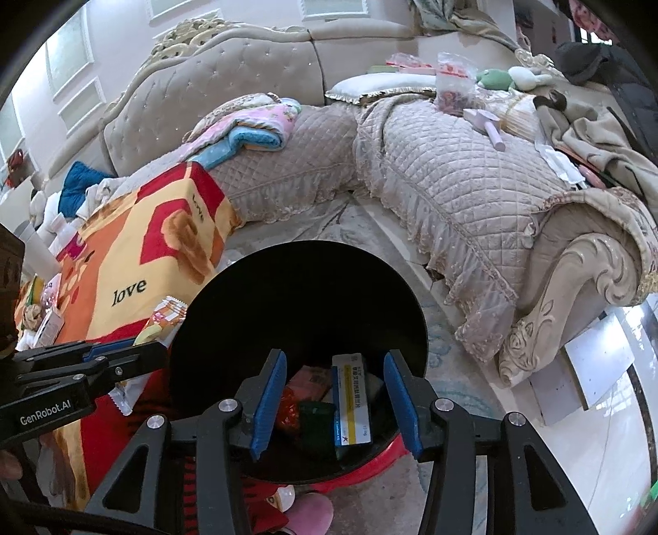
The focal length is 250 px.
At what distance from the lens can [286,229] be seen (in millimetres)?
1036

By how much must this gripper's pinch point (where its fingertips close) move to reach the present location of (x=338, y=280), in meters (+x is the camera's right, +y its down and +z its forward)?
(0.006, -0.048, 0.113)

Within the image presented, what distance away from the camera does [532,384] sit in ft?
1.633

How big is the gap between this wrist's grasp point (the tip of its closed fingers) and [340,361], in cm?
20.0

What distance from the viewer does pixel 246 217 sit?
3.383 feet

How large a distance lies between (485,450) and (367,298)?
182 mm

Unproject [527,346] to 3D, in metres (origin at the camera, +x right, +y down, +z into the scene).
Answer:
(0.416, 0.115, 0.410)

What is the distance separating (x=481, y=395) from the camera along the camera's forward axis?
0.522 metres

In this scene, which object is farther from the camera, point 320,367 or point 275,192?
point 275,192

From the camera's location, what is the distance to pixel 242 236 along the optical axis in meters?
1.054

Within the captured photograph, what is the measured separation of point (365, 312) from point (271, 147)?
0.857 metres

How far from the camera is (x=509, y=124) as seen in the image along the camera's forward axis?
0.543 meters

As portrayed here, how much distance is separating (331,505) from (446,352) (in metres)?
0.477

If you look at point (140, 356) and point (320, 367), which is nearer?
point (140, 356)

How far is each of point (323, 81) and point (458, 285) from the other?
145.9 cm

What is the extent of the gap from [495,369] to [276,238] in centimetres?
90.6

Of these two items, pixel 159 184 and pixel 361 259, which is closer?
pixel 361 259

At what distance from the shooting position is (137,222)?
0.311m

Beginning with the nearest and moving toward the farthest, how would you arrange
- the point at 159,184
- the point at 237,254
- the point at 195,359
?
the point at 195,359 < the point at 159,184 < the point at 237,254

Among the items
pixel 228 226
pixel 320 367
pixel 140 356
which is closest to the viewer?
pixel 140 356

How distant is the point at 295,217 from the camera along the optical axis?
1079 millimetres

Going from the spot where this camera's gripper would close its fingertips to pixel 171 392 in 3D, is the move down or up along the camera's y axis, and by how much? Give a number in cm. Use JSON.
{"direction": "down", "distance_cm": 3.8}

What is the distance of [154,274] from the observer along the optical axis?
0.725 feet

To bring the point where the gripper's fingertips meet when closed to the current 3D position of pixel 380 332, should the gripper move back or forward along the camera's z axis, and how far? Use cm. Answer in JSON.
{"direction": "forward", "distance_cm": 12.1}

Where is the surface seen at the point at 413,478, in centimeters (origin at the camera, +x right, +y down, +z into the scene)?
(18.4, 41.6, 43.4)

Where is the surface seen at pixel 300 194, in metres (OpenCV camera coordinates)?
(-0.136, -0.424, 1.045)

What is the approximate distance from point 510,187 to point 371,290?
43.2 cm
